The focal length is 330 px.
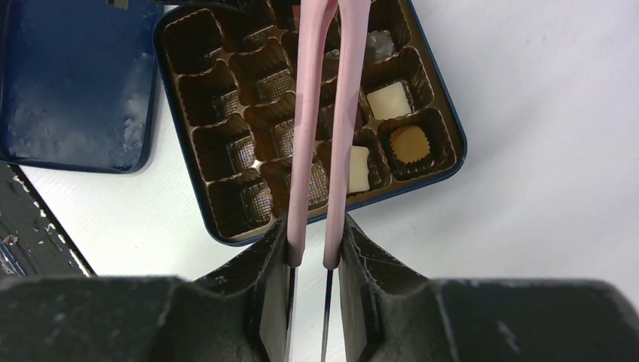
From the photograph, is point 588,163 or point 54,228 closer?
point 588,163

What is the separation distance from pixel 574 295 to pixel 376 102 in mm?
218

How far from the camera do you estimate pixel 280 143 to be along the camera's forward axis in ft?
0.85

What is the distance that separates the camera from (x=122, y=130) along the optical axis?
0.31 metres

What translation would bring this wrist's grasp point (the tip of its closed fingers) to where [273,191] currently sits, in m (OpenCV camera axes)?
(-0.031, -0.010, 0.088)

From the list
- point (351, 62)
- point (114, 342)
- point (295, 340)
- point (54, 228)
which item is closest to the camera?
point (114, 342)

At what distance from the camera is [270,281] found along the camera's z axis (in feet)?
0.25

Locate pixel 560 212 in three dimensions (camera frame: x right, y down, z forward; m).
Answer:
(0.183, 0.023, 0.244)

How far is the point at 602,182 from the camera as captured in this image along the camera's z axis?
0.24 meters

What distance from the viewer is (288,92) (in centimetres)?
24.2

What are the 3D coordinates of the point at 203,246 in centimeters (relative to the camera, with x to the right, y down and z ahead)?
(-10.4, 5.9, 29.7)

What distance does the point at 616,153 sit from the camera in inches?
9.38

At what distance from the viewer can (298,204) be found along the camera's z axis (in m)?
0.12

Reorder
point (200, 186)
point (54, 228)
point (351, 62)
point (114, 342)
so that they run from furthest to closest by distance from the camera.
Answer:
point (54, 228)
point (200, 186)
point (351, 62)
point (114, 342)

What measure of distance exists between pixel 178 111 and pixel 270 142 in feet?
0.23

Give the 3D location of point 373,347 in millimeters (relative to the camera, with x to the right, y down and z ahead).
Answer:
(10, 31, 61)

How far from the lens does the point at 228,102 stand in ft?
0.89

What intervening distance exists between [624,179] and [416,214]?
0.494 feet

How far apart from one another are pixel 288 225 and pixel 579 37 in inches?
10.78

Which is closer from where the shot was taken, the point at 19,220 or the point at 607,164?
the point at 607,164

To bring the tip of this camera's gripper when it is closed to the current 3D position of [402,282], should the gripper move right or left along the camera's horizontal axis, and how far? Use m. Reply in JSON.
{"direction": "right", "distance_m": 0.020}

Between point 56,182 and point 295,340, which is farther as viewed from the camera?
point 56,182

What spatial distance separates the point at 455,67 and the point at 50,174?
39.8cm

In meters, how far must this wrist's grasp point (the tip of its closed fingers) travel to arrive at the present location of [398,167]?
0.10

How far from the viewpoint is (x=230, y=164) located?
260 mm

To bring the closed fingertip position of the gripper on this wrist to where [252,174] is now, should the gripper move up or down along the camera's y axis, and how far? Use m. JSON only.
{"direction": "up", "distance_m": 0.022}

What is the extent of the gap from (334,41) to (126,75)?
0.21 m
